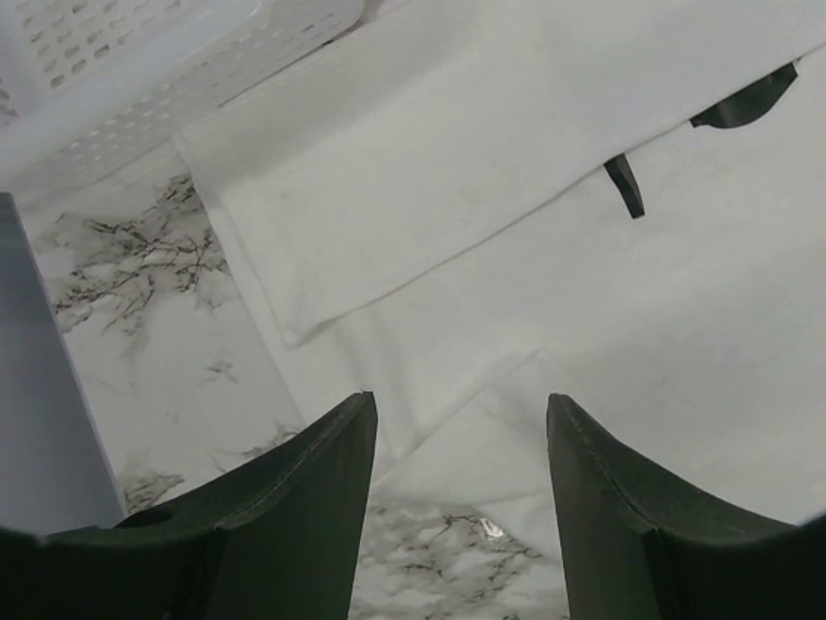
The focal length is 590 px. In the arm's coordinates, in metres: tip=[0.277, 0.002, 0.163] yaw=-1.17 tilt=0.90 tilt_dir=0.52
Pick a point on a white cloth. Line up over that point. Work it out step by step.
White cloth: at (755, 332)
Going straight down, the gripper lands at: (514, 374)
Error right in the picture ≈ 0.114 m
Error up in the picture ≈ 0.021 m
Picture right, in the arm's axes = (cos(yaw), sin(yaw)) = (cos(-1.17), sin(-1.17)) = (0.390, -0.921)
Picture up, in the arm's axes = (-sin(yaw), cos(yaw)) = (0.921, 0.390)
Move = error right × picture right + error up × picture up = 0.114 × (0.390, -0.921) + 0.021 × (0.921, 0.390) = (0.064, -0.097) m
New position = tip + move = (0.277, 0.002) + (0.064, -0.097) = (0.341, -0.095) m
Distance to move = √(0.064² + (-0.097)²) = 0.116 m
Lined up already (within 0.02 m)? 0.116 ≥ 0.02, so no
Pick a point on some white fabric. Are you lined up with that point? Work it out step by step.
White fabric: at (377, 160)
Going straight down, the gripper lands at: (514, 374)
Error right in the picture ≈ -0.070 m
Error up in the picture ≈ 0.111 m
Picture right, in the arm's axes = (cos(yaw), sin(yaw)) = (cos(-1.17), sin(-1.17)) = (0.390, -0.921)
Picture up, in the arm's axes = (-sin(yaw), cos(yaw)) = (0.921, 0.390)
Move = error right × picture right + error up × picture up = -0.070 × (0.390, -0.921) + 0.111 × (0.921, 0.390) = (0.075, 0.108) m
New position = tip + move = (0.277, 0.002) + (0.075, 0.108) = (0.352, 0.110) m
Distance to move = √(0.075² + 0.108²) = 0.131 m
Lined up (within 0.02 m)? 0.131 ≥ 0.02, so no
